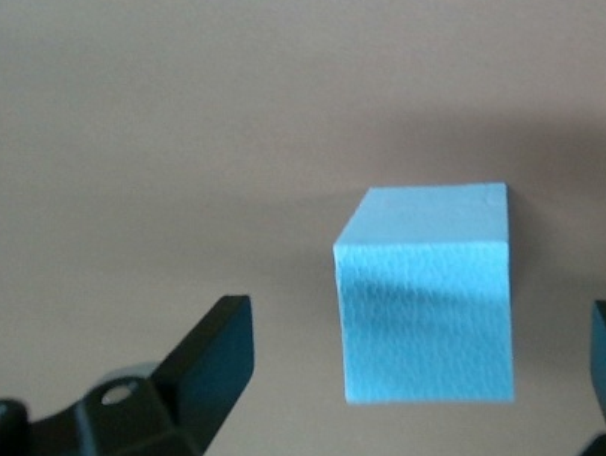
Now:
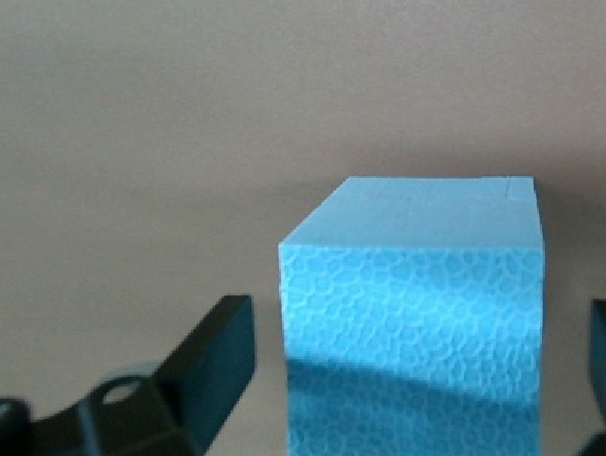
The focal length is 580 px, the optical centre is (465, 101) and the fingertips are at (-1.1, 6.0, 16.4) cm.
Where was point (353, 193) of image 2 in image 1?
[376, 202]
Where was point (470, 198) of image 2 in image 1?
[459, 203]
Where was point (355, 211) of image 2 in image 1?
[380, 217]
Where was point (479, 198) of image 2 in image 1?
[466, 203]
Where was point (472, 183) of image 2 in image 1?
[460, 190]
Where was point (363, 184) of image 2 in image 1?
[382, 194]
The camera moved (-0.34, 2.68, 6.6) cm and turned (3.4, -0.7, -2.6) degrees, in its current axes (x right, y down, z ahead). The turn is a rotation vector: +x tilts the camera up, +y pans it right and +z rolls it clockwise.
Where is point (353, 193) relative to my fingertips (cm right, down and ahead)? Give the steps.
Same point in image 1: (376, 202)
Lens distortion: small
Corrected for the turn = (376, 202) rotated by (-3.4, 0.7, 2.6) degrees = (377, 234)
Disparity in y = 234 - 193 = 41 px
Pixels from centre = 234 - 101 = 133 px
Depth = (focal length · move down - pixels from centre · move ahead) / disparity = (580 · 2.68 - 133 · 6.6) / 41 = (1554.4 - 877.8) / 41 = 676.6 / 41 = 16.5 cm
Right of the camera = (x - centre x) · depth / focal length = (353 - 465) · 16.5 / 580 = -3.2 cm
Down from the camera = (y - centre y) · depth / focal length = (193 - 101) · 16.5 / 580 = 2.6 cm
Offset = (right, down, depth) - fingertips = (-3.2, 2.6, 16.5) - (-1.1, 6.0, 16.4) = (-2.1, -3.4, 0.1) cm
Between the fingers? no
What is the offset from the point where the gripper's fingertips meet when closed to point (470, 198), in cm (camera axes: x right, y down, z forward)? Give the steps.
Same point in image 1: (459, 203)
Lens distortion: small
Corrected for the turn = (459, 203) rotated by (-3.4, 0.7, 2.6) degrees = (461, 239)
Disparity in y = 239 - 198 = 41 px
Pixels from centre = 239 - 101 = 138 px
Depth = (focal length · move down - pixels from centre · move ahead) / disparity = (580 · 2.68 - 138 · 6.6) / 41 = (1554.4 - 910.8) / 41 = 643.6 / 41 = 15.7 cm
Right of the camera = (x - centre x) · depth / focal length = (470 - 465) · 15.7 / 580 = 0.1 cm
Down from the camera = (y - centre y) · depth / focal length = (198 - 101) · 15.7 / 580 = 2.6 cm
Offset = (right, down, depth) - fingertips = (0.1, 2.6, 15.7) - (-1.1, 6.0, 16.4) = (1.2, -3.4, -0.7) cm
Between the fingers? no
